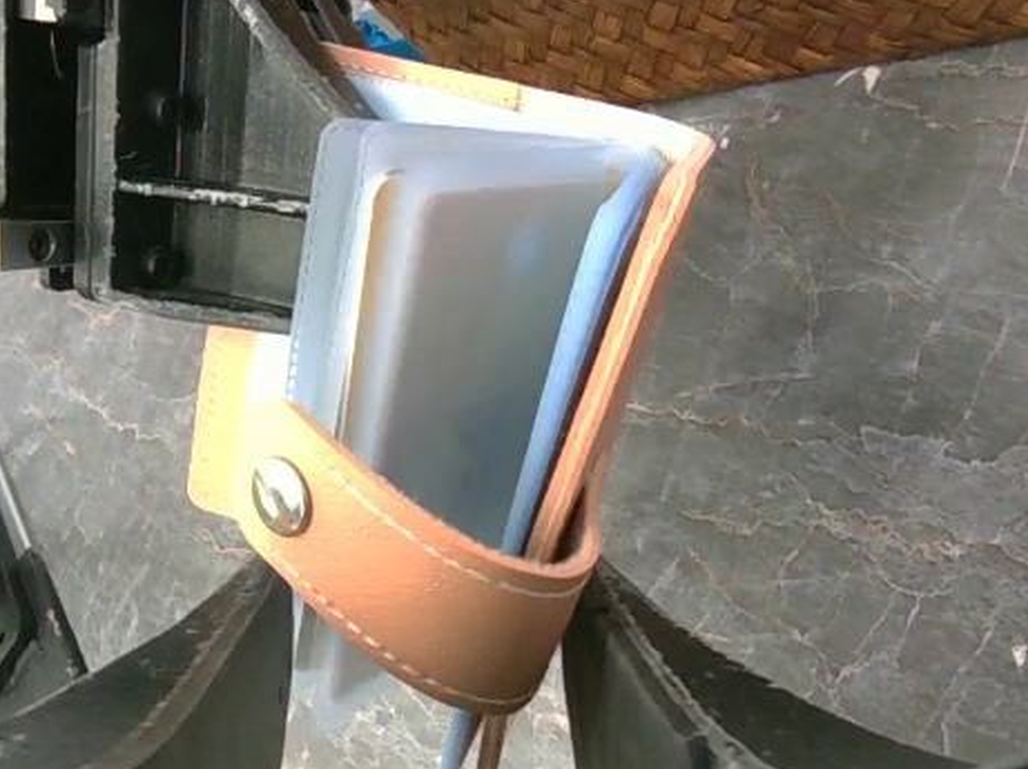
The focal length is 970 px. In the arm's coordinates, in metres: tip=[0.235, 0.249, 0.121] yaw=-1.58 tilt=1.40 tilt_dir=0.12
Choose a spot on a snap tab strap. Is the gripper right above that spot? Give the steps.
Snap tab strap: pixel (435, 567)
Spot straight below the gripper: (426, 566)
Offset right in the image ≈ 0.023 m
Offset up in the image ≈ -0.015 m
Image right, in the arm's axes = (cos(yaw), sin(yaw)) = (cos(-1.58), sin(-1.58)) = (-0.009, -1.000)
Image up, in the arm's axes = (-sin(yaw), cos(yaw)) = (1.000, -0.009)
Move = offset right × image right + offset up × image up = 0.023 × (-0.009, -1.000) + (-0.015) × (1.000, -0.009) = (-0.015, -0.023) m
Target = tip + move = (0.235, 0.249) + (-0.015, -0.023) = (0.220, 0.226) m
Length of the move = √((-0.015)² + (-0.023)²) = 0.027 m
Lined up (within 0.02 m)? 0.027 ≥ 0.02, so no
